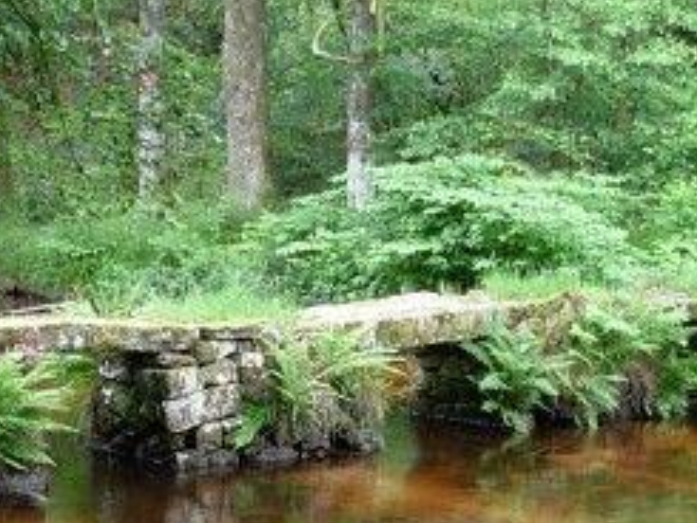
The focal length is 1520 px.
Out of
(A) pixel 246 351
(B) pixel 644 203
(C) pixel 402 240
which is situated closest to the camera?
(A) pixel 246 351

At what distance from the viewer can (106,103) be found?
685 centimetres

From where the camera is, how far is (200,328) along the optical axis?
1170 cm

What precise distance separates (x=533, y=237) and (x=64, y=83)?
883cm

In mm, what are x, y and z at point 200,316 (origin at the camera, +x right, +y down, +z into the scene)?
(-1156, 432, 11875)

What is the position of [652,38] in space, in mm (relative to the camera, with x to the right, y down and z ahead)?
(3754, -2746, 19621)

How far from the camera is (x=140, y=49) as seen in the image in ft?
26.0

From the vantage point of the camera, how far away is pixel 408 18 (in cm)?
2009

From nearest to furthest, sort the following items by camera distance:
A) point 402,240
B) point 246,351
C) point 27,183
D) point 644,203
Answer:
point 27,183, point 246,351, point 402,240, point 644,203

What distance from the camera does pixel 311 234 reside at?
668 inches

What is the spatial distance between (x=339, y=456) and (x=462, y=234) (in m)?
3.45

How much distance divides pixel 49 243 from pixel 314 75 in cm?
476

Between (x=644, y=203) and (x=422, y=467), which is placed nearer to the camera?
(x=422, y=467)

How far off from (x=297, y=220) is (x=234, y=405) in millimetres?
4887

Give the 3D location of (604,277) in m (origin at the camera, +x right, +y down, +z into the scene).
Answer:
(2.48, 0.16, 15.11)

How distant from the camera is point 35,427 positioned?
10.5m

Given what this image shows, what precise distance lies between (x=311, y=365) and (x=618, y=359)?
11.3 ft

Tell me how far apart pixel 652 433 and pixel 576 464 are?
1618 millimetres

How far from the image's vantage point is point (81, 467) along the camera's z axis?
11.7 meters

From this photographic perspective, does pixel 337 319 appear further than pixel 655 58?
No

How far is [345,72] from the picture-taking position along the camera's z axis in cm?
2080

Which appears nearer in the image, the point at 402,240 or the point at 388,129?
the point at 402,240

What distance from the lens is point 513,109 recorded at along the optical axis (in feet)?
62.3
